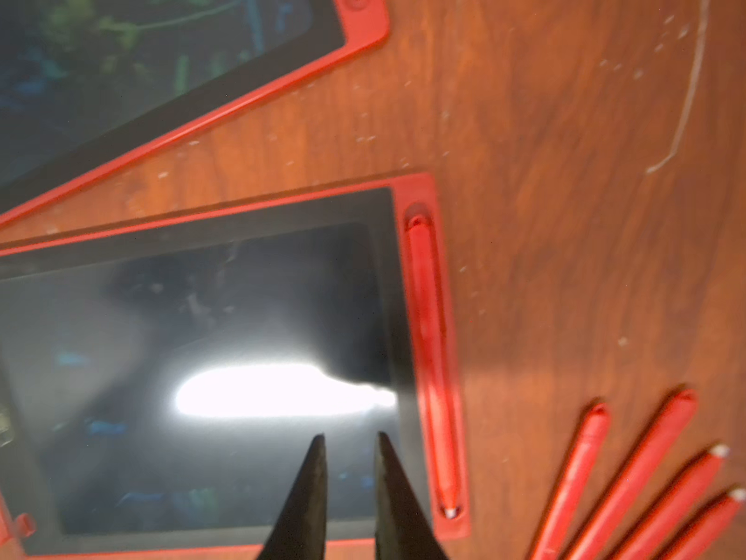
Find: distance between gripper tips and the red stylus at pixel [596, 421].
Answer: Distance is 3.9 inches.
